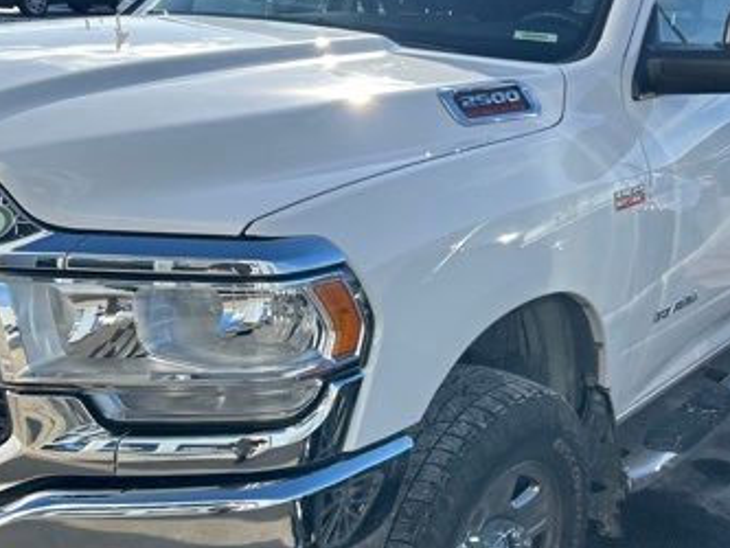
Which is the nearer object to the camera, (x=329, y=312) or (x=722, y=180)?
(x=329, y=312)

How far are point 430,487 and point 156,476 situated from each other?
1.96 ft

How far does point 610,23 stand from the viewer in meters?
3.21

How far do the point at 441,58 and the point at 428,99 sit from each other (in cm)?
52

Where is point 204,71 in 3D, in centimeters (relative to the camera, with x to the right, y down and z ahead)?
(-36, -46, 276)

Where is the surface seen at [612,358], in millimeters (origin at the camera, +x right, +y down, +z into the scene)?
(653, 223, 3136)

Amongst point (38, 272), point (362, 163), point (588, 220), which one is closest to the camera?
point (38, 272)

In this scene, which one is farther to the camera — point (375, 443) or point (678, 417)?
point (678, 417)

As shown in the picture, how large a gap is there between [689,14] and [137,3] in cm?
190

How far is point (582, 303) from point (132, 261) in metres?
1.34

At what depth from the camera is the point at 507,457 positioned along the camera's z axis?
2.54 metres

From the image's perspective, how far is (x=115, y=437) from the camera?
2.00 m

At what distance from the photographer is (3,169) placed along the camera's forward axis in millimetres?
2043

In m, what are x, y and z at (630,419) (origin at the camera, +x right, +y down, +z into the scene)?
(0.85, 0.46, 3.78)

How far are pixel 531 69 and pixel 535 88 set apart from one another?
0.14 m

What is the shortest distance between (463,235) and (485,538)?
0.71m

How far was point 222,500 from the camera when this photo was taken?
6.54 feet

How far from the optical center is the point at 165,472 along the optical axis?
6.61 ft

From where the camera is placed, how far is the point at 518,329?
2.97 meters

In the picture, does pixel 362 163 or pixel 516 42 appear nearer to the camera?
pixel 362 163

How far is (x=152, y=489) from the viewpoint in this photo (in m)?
2.02

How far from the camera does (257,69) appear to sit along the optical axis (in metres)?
2.82

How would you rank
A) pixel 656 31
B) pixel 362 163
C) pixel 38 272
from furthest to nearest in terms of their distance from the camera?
pixel 656 31, pixel 362 163, pixel 38 272
